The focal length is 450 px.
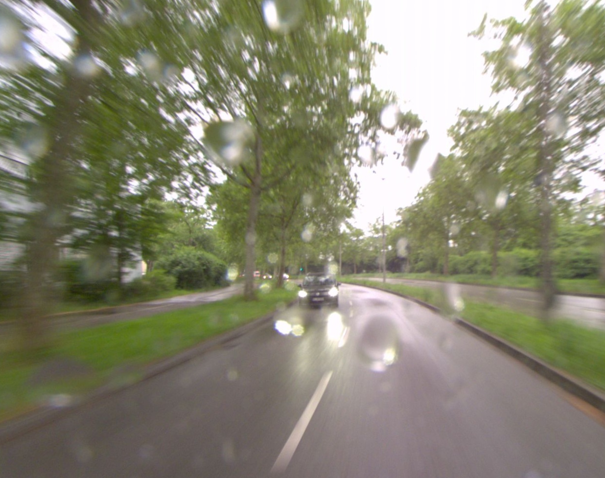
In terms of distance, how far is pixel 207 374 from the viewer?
8228mm

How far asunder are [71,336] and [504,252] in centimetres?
5770

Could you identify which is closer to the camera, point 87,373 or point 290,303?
point 87,373

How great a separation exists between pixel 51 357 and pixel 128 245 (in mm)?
21052

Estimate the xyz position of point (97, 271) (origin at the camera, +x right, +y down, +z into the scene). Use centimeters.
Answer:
(-907, 163, 2306)

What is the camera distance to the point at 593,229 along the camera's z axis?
1959 inches

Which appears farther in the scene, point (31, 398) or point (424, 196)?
point (424, 196)

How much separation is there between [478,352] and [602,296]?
1380 cm

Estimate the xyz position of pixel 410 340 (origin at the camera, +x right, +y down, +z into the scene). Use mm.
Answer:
(2577, 2357, 9923)

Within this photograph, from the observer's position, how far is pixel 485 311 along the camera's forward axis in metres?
12.8

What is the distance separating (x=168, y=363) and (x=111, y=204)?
1739cm

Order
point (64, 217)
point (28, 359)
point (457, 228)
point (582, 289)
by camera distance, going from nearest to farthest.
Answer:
point (28, 359), point (582, 289), point (64, 217), point (457, 228)

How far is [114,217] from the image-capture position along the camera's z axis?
27.6 meters

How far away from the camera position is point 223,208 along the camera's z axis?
3535 centimetres

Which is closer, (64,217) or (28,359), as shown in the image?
(28,359)

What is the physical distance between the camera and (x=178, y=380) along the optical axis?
7.93 m

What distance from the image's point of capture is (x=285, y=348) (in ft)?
34.2

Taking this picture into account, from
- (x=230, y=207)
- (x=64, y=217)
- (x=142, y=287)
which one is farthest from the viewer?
(x=230, y=207)

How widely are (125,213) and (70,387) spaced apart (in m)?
21.3

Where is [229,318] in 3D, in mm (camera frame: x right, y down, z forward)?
(-2067, 2513, 14470)

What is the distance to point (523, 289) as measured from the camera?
2544 centimetres

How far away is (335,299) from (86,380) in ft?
44.9

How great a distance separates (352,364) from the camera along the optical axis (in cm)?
802
